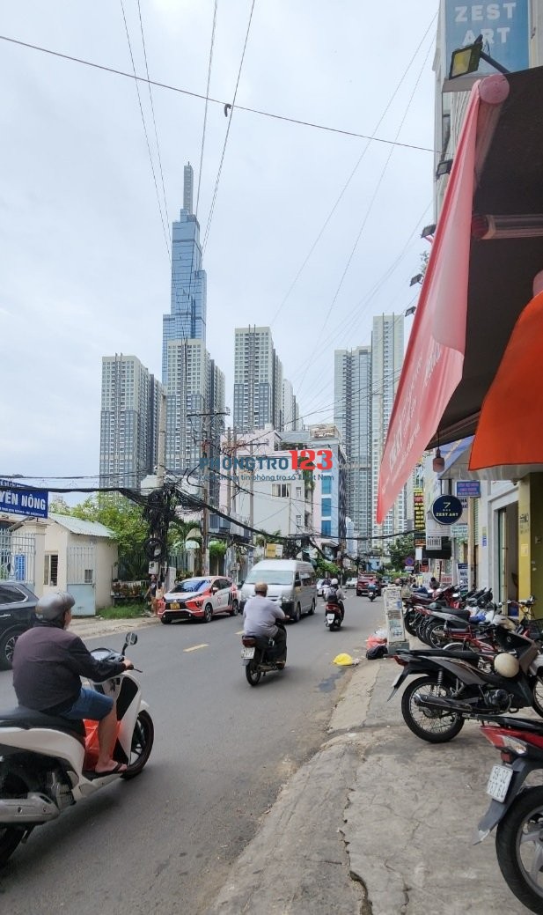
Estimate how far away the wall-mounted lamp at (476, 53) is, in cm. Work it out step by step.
Edge pixels: (448, 72), (509, 72)
True size: about 30.6 cm
Apparent size = 509 - 448 = 61 px
Focal length: about 650 px
Depth = focal length * true size / apparent size = 650 * 30.6 / 61 = 326.1 cm
